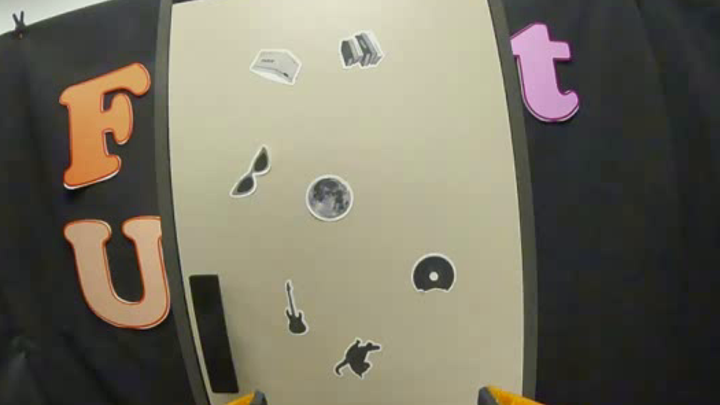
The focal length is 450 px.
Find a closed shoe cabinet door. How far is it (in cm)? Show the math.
Position in the image: (346, 247)
Opposite edges: (179, 269), (534, 241)
Size in pixels = √((534 - 179)² + (269 - 241)²) = 356 px
Physical size ≈ 38.1 cm
Distance = focal length · physical size / size in pixels = 450 · 38.1 / 356 = 48.2 cm
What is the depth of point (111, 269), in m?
0.943
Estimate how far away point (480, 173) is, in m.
0.462
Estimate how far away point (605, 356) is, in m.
1.029
